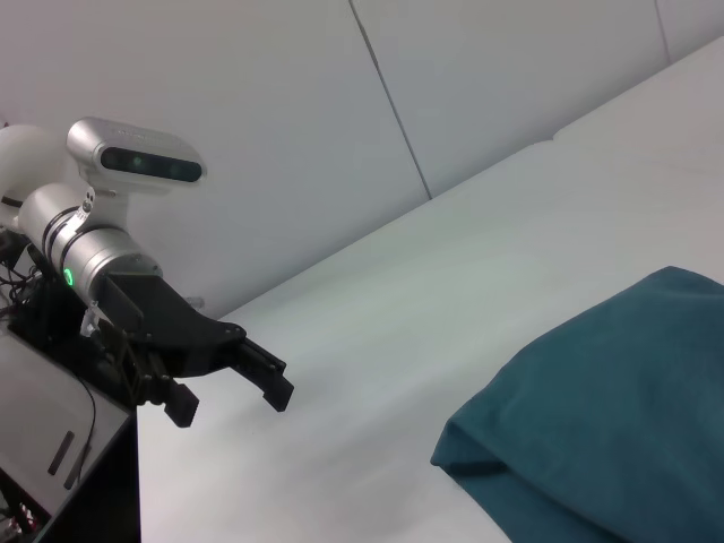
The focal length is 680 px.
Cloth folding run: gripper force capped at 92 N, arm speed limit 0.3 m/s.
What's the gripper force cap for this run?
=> The gripper force is capped at 92 N.
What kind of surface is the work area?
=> It's a plain white tabletop next to a pale panelled wall.
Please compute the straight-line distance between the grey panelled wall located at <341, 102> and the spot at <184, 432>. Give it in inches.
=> 16 inches
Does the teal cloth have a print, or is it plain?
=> plain, no print
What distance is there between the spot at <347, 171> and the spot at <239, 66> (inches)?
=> 7 inches
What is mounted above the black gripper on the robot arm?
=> a silver camera bar
